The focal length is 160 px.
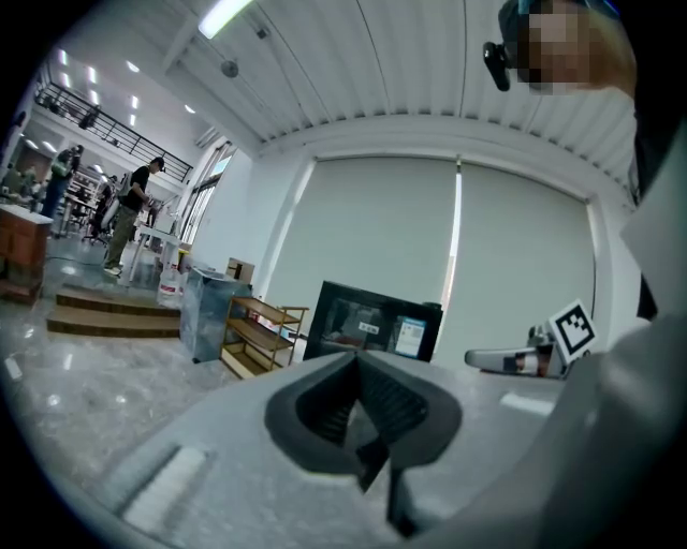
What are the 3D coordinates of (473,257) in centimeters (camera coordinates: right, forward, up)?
(103.8, 116.1, 12.2)

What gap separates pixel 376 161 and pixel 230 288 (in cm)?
204.2

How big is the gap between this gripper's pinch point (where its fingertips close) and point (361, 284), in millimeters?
1338

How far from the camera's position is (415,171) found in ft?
4.798

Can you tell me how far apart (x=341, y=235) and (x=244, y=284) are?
3.609 feet

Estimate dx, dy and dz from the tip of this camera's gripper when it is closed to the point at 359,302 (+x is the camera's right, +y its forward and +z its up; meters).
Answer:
(0.021, 0.389, -0.042)

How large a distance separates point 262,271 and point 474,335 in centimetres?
210.3

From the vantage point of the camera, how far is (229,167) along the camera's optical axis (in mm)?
2514

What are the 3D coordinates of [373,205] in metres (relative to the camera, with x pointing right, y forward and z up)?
(0.233, 1.545, 0.675)

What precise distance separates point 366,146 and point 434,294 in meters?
1.755

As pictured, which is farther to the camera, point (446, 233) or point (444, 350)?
point (446, 233)

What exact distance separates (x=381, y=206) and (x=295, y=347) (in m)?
1.569

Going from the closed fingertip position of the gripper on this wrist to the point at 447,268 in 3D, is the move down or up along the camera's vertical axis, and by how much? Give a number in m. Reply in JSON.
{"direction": "up", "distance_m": 0.086}

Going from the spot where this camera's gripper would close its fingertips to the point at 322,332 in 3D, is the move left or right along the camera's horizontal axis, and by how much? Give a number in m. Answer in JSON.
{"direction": "left", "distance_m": 0.097}

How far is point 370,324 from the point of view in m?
0.480

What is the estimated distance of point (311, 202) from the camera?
1.808m

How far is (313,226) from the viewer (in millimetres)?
1725

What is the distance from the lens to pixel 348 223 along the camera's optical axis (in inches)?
62.79

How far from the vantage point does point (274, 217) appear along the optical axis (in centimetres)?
169.3

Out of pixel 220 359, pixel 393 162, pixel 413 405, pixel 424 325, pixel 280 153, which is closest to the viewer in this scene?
pixel 413 405

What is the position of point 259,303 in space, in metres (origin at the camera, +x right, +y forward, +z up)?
(-0.859, 1.410, -0.301)

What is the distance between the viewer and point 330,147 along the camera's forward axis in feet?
5.695

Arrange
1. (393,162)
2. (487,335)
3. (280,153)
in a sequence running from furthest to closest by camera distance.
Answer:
(280,153)
(393,162)
(487,335)

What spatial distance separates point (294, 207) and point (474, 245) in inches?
76.91

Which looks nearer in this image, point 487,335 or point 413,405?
point 413,405

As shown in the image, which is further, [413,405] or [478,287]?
[478,287]

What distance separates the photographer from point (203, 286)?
1.080 meters
